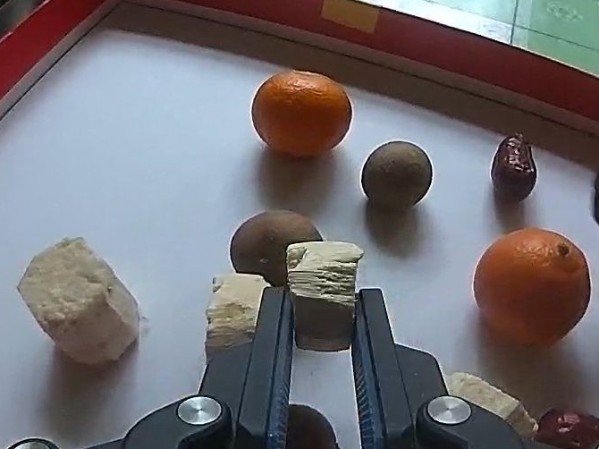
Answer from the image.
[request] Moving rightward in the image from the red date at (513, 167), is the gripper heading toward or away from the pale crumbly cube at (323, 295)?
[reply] away from
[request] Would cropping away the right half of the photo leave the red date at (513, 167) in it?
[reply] no
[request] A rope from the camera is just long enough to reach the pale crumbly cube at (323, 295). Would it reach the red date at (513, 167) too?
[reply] no
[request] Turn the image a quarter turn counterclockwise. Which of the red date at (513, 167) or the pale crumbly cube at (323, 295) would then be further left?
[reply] the red date
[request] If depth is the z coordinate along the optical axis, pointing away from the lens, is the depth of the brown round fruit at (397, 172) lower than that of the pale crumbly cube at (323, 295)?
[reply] no
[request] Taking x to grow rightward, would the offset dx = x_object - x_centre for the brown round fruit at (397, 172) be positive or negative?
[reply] positive
